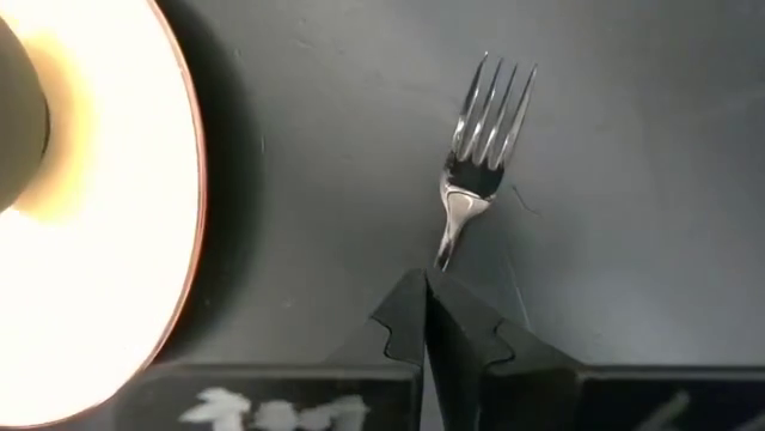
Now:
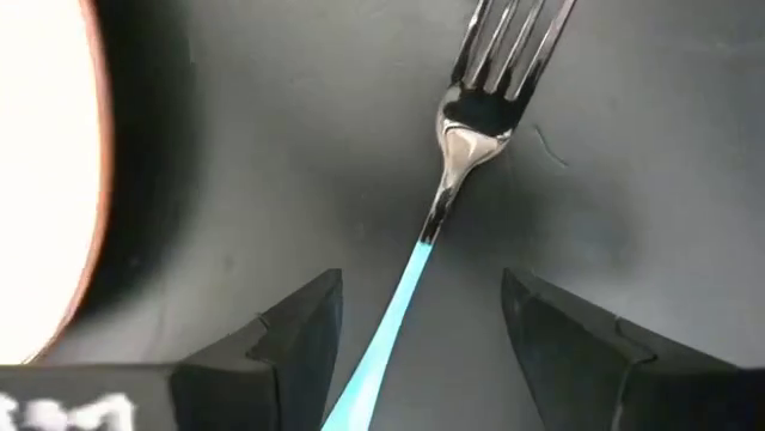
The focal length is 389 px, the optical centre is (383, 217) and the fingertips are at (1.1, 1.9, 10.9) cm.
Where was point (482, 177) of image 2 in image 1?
[476, 227]
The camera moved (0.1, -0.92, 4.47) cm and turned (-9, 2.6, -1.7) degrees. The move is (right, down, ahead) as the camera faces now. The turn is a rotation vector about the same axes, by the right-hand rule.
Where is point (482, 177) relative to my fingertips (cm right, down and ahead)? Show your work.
Match in image 1: (476, 227)
Lens distortion: small
Without the rotation = (476, 227) rotated by (9, -2.6, 1.7) degrees = (459, 168)
Parallax in x = 459 − 482 = -23 px
Pixels from centre = 459 − 383 = 76 px
Depth = (focal length × move right − pixels from centre × move ahead) / parallax = (389 × 0.1 − 76 × 4.47) / (-23) = (38.9 − 339.72) / (-23) = -300.82 / (-23) = 13.1 cm
Right of the camera = (x − centre x) × depth / focal length = (482 − 383) × 13.1 / 389 = 3.3 cm
Down from the camera = (y − centre y) × depth / focal length = (177 − 217) × 13.1 / 389 = -1.3 cm
Offset = (right, down, depth) − fingertips = (3.3, -1.3, 13.1) − (1.1, 1.9, 10.9) = (2.2, -3.2, 2.2) cm
Between the fingers? no
